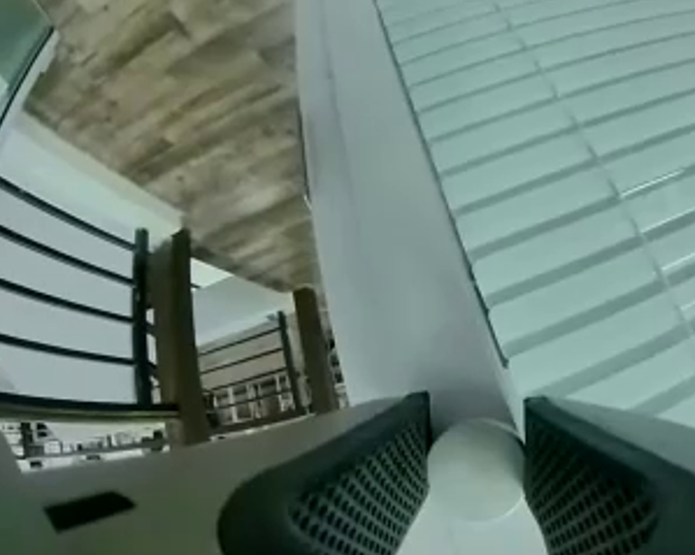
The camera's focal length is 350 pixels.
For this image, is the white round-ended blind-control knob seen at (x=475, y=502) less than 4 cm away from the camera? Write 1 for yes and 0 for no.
0
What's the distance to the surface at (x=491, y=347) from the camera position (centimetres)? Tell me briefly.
Maybe 11.3 cm.
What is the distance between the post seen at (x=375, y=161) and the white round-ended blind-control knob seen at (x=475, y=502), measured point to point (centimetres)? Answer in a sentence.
My estimate is 13.7 cm.
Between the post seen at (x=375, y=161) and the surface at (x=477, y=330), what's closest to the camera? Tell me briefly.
Closer: the surface at (x=477, y=330)
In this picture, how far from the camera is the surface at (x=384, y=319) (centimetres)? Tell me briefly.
Estimated at 13.2 cm.
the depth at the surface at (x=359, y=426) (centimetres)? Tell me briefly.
Roughly 9.5 cm from the viewpoint.
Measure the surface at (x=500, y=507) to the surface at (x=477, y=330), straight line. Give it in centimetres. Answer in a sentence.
I get 6.0 cm.
